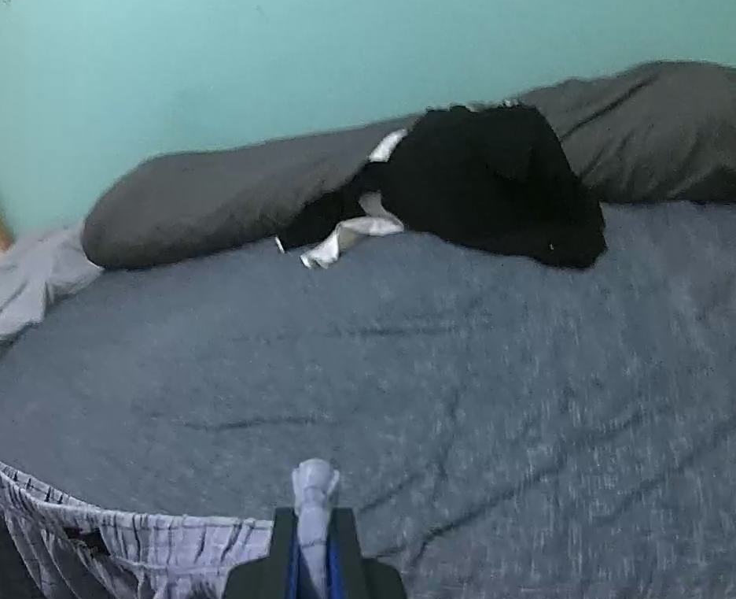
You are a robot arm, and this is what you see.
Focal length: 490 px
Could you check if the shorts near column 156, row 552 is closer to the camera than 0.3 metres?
Yes

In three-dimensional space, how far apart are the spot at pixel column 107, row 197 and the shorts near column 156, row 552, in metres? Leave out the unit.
1.26

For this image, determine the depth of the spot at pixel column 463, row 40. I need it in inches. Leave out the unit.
41

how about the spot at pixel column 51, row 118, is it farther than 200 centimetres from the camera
No

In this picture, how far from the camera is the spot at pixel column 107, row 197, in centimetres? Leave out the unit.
117

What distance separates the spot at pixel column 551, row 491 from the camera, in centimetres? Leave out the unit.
36

